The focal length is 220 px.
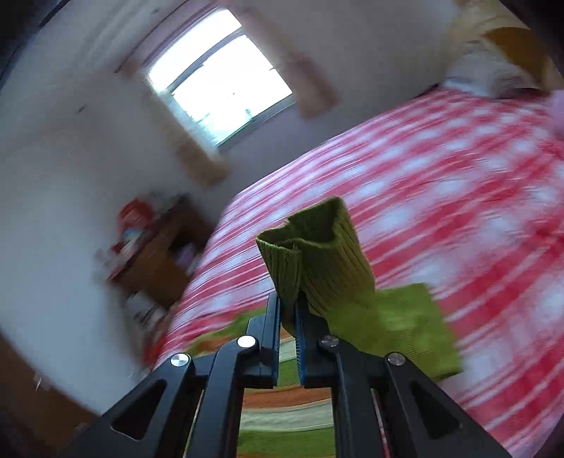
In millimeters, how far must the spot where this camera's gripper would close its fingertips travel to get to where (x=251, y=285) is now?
456

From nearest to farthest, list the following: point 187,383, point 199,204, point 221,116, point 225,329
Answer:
point 187,383 → point 225,329 → point 221,116 → point 199,204

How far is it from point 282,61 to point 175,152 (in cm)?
139.2

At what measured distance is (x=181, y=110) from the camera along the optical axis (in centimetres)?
179.5

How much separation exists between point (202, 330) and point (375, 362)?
0.57m

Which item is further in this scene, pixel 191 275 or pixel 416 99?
pixel 191 275

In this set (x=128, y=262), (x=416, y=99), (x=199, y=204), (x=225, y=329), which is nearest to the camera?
(x=225, y=329)

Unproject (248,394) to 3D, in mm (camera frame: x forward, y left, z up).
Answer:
(318, 64, -275)

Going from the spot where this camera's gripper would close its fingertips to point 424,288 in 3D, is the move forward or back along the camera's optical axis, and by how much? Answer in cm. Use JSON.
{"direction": "forward", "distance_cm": 15.3}

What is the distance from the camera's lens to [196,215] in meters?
2.40

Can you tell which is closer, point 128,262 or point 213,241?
point 213,241

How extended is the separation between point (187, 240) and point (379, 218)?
213.6cm

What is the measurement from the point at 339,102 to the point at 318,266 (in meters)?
2.11

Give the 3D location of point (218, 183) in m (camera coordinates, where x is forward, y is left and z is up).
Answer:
(2.230, 0.720, 0.644)

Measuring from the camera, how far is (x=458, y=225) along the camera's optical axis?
1.007ft

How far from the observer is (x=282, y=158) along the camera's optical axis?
207.3 cm

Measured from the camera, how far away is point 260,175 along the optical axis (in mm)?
2181

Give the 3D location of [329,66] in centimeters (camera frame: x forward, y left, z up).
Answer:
(146.8, -41.7, 161.1)

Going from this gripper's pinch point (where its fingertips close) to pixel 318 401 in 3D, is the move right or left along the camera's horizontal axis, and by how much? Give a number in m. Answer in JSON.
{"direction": "right", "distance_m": 0.049}

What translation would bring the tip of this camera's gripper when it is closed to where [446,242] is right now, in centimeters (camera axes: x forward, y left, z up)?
(17.7, -28.7, 3.5)

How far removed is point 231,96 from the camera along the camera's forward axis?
5.792ft

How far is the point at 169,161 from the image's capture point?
2.07 meters

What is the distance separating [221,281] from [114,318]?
1682mm

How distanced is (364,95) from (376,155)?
57.31 inches

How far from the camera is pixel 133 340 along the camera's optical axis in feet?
5.01

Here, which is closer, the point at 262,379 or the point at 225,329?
the point at 262,379

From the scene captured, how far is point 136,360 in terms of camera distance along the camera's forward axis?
143.9cm
